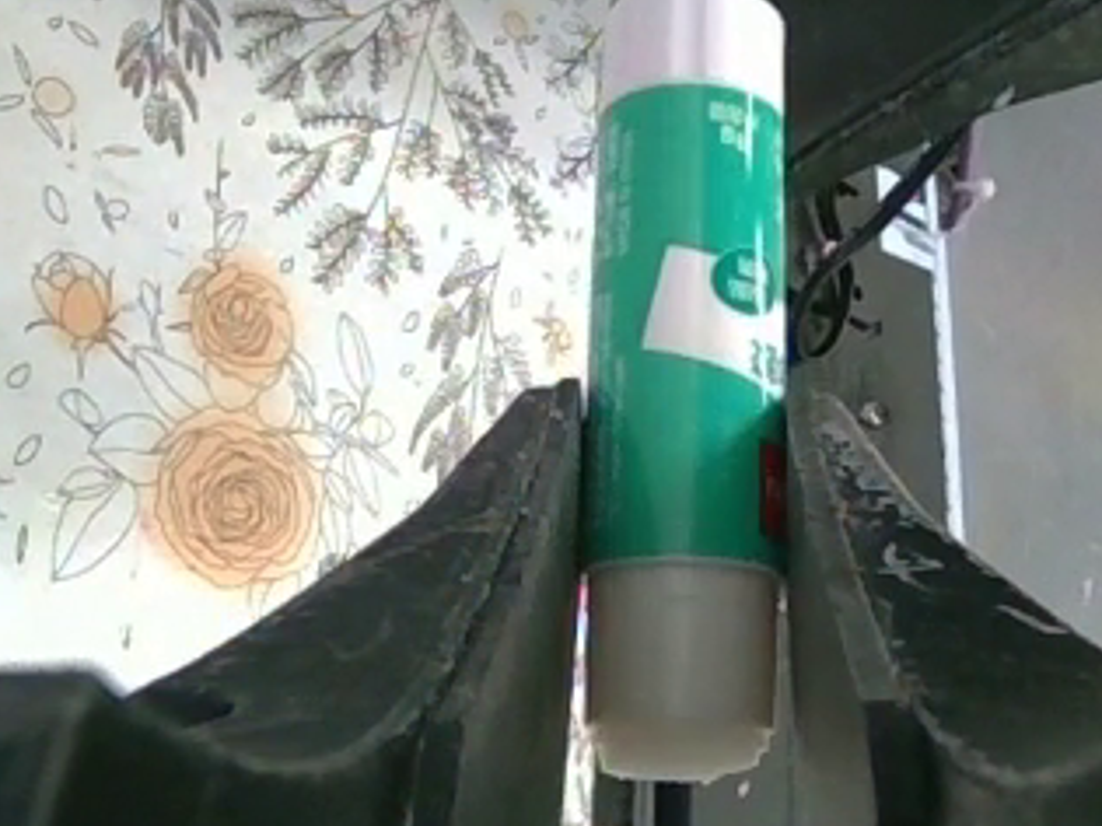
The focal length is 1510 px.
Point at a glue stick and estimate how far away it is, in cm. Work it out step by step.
Pixel: (690, 148)
Endpoints: (593, 380), (782, 383)
Span in the image = √((782 - 593)² + (383 - 380)²) = 189 px
Real span ≈ 1.8 cm
Depth = focal length · real span / span in the image = 1510 · 1.8 / 189 = 14.4 cm
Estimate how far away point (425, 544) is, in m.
0.101
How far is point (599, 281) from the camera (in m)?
0.146
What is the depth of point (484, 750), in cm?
8.3
